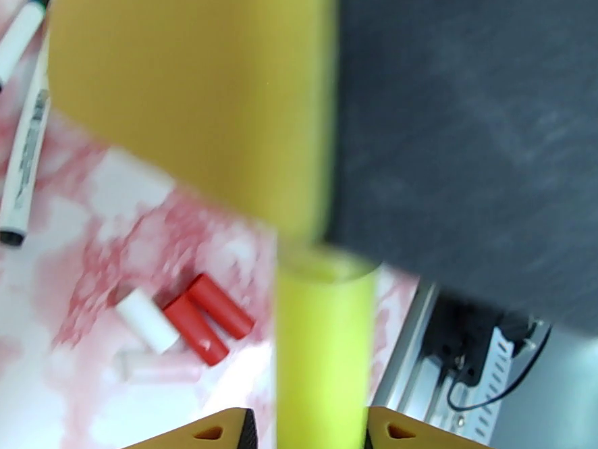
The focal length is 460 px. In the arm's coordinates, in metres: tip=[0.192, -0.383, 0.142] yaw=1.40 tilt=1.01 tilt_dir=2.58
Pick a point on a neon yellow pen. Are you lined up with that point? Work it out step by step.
Neon yellow pen: pixel (323, 339)
Going straight down, the gripper lands at: (279, 410)
Gap right in the image ≈ -0.007 m, after correcting for the viewing angle (in raw pixels, the point is right of the landing spot)
Gap up in the image ≈ 0.013 m
Image right, in the arm's axes = (cos(yaw), sin(yaw)) = (cos(1.40), sin(1.40)) = (0.170, 0.985)
Image up, in the arm's axes = (-sin(yaw), cos(yaw)) = (-0.985, 0.170)
Move = gap right × image right + gap up × image up = -0.007 × (0.170, 0.985) + 0.013 × (-0.985, 0.170) = (-0.014, -0.005) m
Target = tip + move = (0.192, -0.383) + (-0.014, -0.005) = (0.178, -0.388) m
Length of the move = √((-0.014)² + (-0.005)²) = 0.015 m
Lined up (within 0.02 m)? 0.015 < 0.02, so yes
